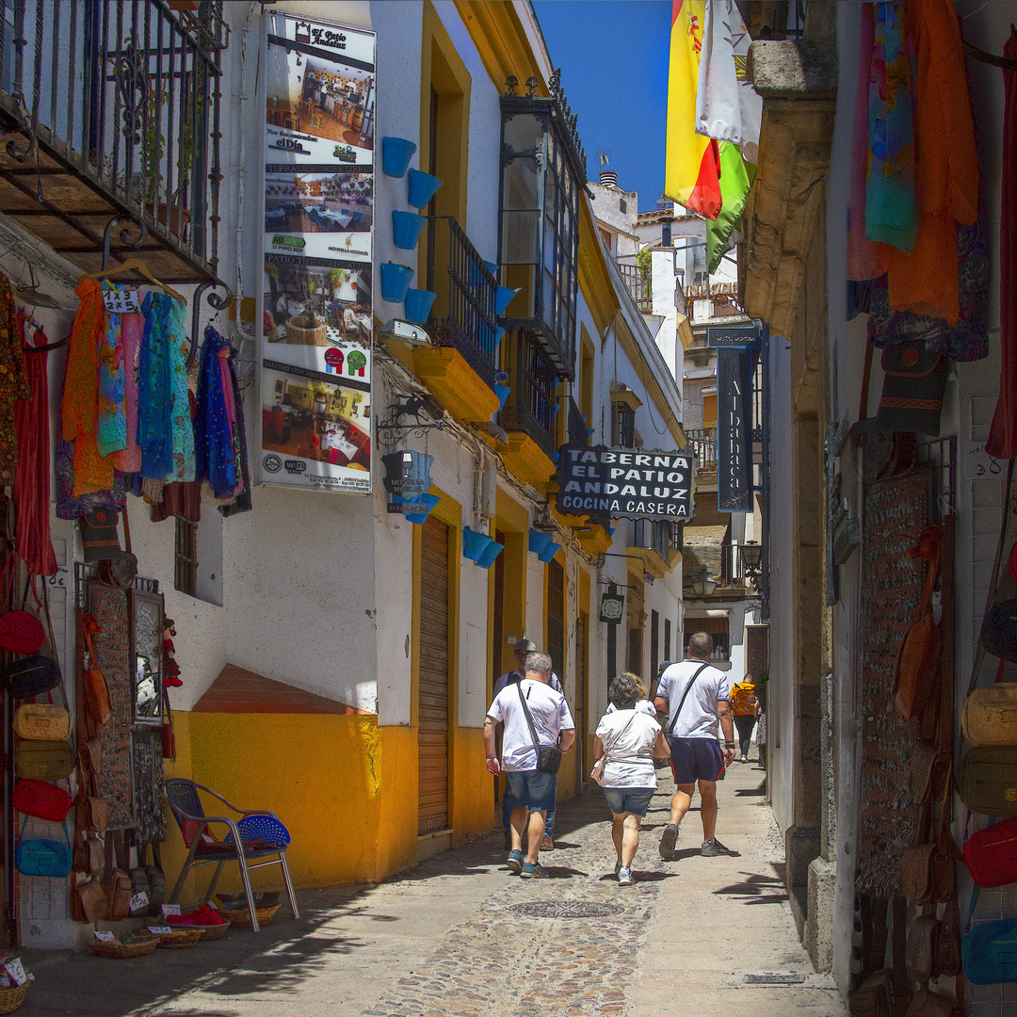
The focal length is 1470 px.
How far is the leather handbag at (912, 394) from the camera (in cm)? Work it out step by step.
Edges: (912, 341), (913, 432)
Actual size ≈ 30.4 cm
Size in pixels = √((913 − 912)² + (432 − 341)²) = 91 px
Depth = focal length × actual size ÷ size in pixels = 1470 × 30.4 ÷ 91 = 491.1 cm
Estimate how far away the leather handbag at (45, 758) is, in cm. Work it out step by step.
Edges: (16, 760), (75, 760)
Actual size ≈ 27.8 cm
Size in pixels = 75 − 16 = 59 px
Depth = focal length × actual size ÷ size in pixels = 1470 × 27.8 ÷ 59 = 692.6 cm
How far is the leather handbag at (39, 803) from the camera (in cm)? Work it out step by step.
Edges: (13, 792), (70, 807)
Actual size ≈ 26.8 cm
Size in pixels = √((70 − 13)² + (807 − 792)²) = 59 px
Depth = focal length × actual size ÷ size in pixels = 1470 × 26.8 ÷ 59 = 667.7 cm
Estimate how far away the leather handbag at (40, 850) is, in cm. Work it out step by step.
Edges: (15, 851), (72, 851)
Actual size ≈ 26.6 cm
Size in pixels = 72 − 15 = 57 px
Depth = focal length × actual size ÷ size in pixels = 1470 × 26.6 ÷ 57 = 686.0 cm
